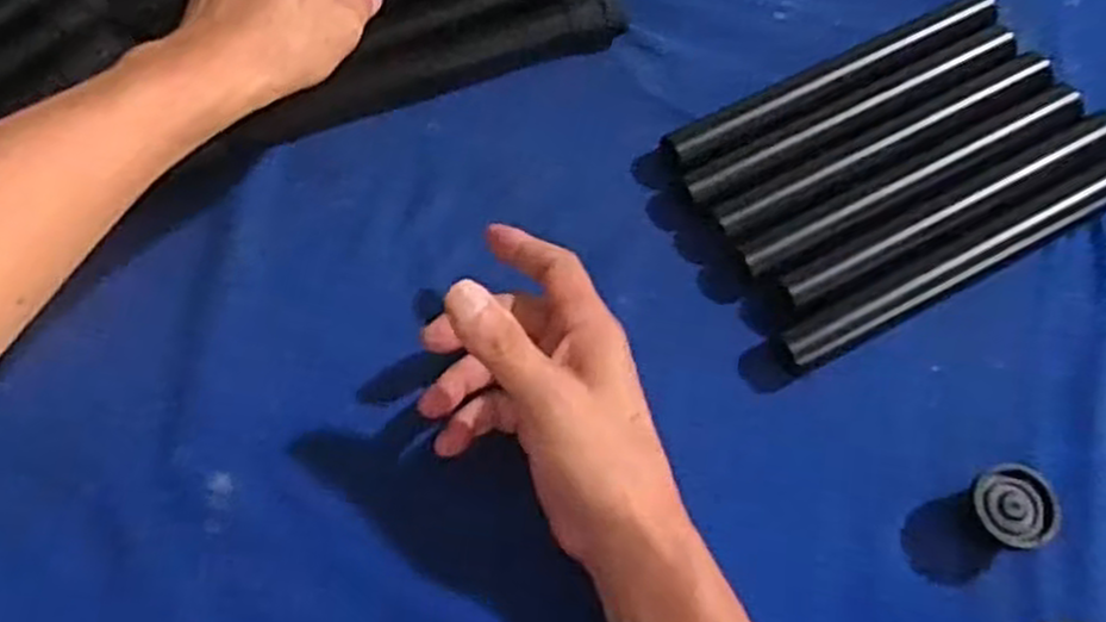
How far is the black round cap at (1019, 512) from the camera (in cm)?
42.5
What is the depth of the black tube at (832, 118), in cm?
51.9
